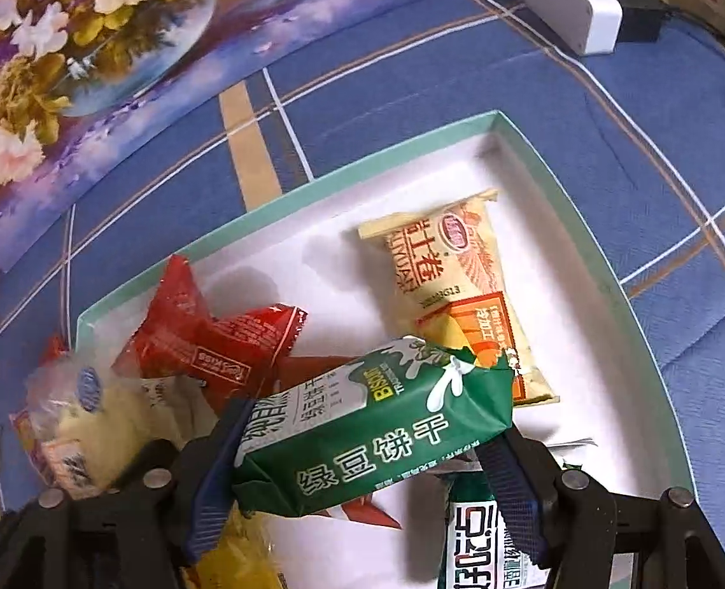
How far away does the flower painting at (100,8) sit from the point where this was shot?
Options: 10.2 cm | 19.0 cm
19.0 cm

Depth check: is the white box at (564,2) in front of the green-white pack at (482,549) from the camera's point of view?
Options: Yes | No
No

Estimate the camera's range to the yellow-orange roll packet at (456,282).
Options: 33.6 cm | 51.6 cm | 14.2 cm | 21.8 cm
14.2 cm

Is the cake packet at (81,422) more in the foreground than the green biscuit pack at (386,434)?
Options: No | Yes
No

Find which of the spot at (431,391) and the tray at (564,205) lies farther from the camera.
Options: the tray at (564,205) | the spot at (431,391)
the tray at (564,205)

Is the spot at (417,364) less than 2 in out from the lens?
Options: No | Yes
No

